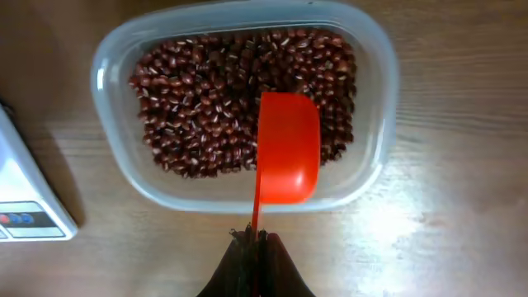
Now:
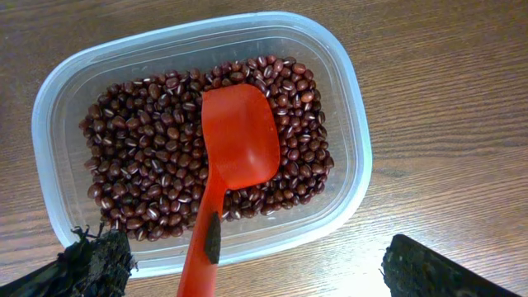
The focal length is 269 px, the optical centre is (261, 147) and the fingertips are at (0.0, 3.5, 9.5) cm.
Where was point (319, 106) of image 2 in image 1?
[352, 80]
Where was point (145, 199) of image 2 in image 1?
[187, 148]
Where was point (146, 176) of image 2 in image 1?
[188, 130]
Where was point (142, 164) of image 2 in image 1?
[184, 121]
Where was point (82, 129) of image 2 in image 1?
[130, 83]
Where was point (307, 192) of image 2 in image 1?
[324, 158]
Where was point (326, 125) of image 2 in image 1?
[355, 101]
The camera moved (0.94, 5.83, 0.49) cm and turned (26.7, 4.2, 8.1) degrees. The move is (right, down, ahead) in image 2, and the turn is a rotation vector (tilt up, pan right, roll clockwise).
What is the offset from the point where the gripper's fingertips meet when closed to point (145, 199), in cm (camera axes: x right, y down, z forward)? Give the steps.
In image 1: (187, 148)
Lens distortion: small
Corrected for the turn = (187, 148) rotated by (-26.7, -4.2, -8.1) degrees = (164, 300)
Disparity in y = 300 - 199 = 101 px
Pixels from centre = 300 - 147 = 153 px
Depth = (focal length * move down - pixels from centre * move ahead) / disparity = (269 * 5.83 - 153 * 0.49) / 101 = (1568.27 - 74.97) / 101 = 1493.3 / 101 = 14.8 cm
Right of the camera = (x - centre x) * depth / focal length = (145 - 261) * 14.8 / 269 = -6.4 cm
Down from the camera = (y - centre y) * depth / focal length = (199 - 147) * 14.8 / 269 = 2.9 cm
From the fingertips = (right, down, depth) - fingertips = (-6.4, 2.9, 14.8) - (0.0, 3.5, 9.5) = (-6.4, -0.6, 5.3) cm
Between the fingers? no
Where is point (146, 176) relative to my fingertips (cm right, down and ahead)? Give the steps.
In image 1: (188, 130)
Lens distortion: small
Corrected for the turn = (188, 130) rotated by (-26.7, -4.2, -8.1) degrees = (166, 276)
Disparity in y = 276 - 176 = 100 px
Pixels from centre = 276 - 147 = 129 px
Depth = (focal length * move down - pixels from centre * move ahead) / disparity = (269 * 5.83 - 129 * 0.49) / 100 = (1568.27 - 63.21) / 100 = 1505.06 / 100 = 15.1 cm
Right of the camera = (x - centre x) * depth / focal length = (146 - 261) * 15.1 / 269 = -6.5 cm
Down from the camera = (y - centre y) * depth / focal length = (176 - 147) * 15.1 / 269 = 1.6 cm
From the fingertips = (right, down, depth) - fingertips = (-6.5, 1.6, 15.1) - (0.0, 3.5, 9.5) = (-6.5, -1.9, 5.6) cm
Between the fingers? no
